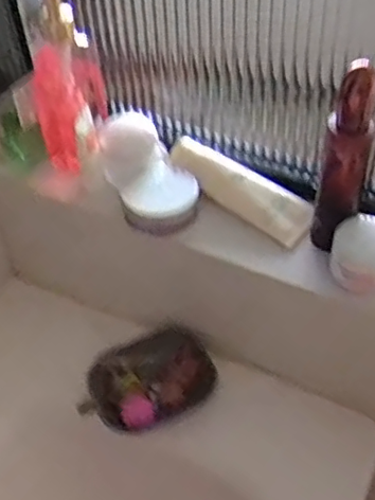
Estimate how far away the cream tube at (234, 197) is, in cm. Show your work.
Edge pixels: (174, 144), (307, 232)
Real span ≈ 16.1 cm
Span in pixels = √((307 - 174)² + (232 - 144)²) = 159 px
Focal length ≈ 630 px
Depth = focal length · real span / span in pixels = 630 · 16.1 / 159 = 63.8 cm
